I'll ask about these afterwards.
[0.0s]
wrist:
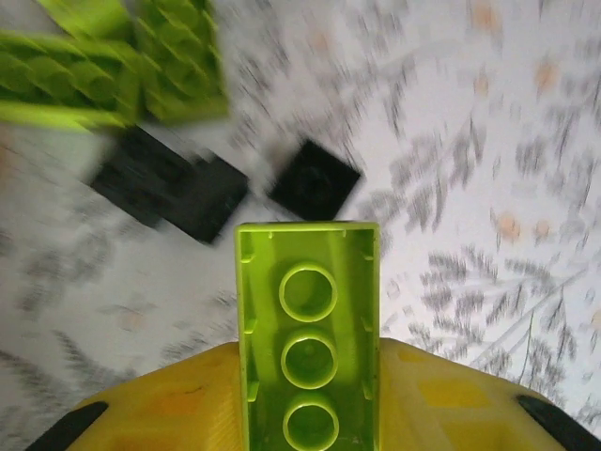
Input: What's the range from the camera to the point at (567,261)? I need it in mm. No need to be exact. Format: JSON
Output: {"estimate_mm": 186}
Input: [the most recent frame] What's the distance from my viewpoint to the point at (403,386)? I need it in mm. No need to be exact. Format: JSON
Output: {"estimate_mm": 67}
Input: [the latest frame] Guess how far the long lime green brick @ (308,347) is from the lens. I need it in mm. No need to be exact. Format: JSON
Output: {"estimate_mm": 90}
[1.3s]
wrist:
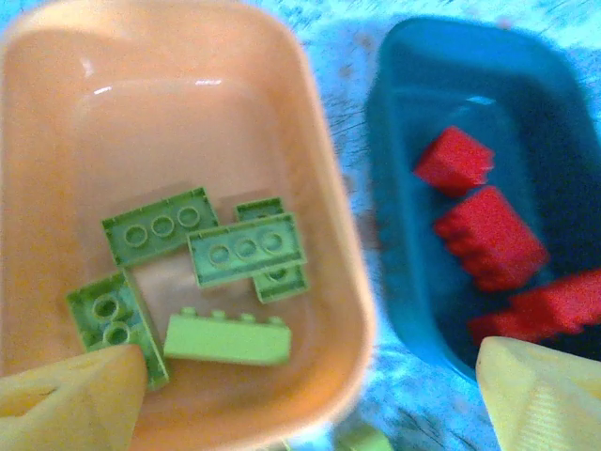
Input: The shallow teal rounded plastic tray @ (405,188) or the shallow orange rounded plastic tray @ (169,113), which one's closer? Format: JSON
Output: {"estimate": "shallow teal rounded plastic tray"}
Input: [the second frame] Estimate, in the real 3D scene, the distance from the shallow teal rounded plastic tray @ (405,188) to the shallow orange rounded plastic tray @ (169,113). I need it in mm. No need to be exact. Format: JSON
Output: {"estimate_mm": 170}
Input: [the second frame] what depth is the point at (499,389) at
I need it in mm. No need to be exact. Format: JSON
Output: {"estimate_mm": 84}
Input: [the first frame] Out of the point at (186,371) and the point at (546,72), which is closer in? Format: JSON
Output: {"estimate": "point at (186,371)"}
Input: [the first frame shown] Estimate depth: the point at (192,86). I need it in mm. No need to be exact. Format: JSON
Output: {"estimate_mm": 155}
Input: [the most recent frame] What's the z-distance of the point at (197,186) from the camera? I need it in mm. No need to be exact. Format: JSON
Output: {"estimate_mm": 245}
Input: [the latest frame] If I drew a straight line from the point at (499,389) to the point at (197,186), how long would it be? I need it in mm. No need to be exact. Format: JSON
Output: {"estimate_mm": 209}
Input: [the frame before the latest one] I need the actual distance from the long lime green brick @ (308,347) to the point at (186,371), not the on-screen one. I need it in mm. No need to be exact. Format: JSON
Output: {"estimate_mm": 29}
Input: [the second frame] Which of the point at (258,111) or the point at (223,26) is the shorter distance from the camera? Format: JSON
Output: {"estimate": "point at (223,26)"}
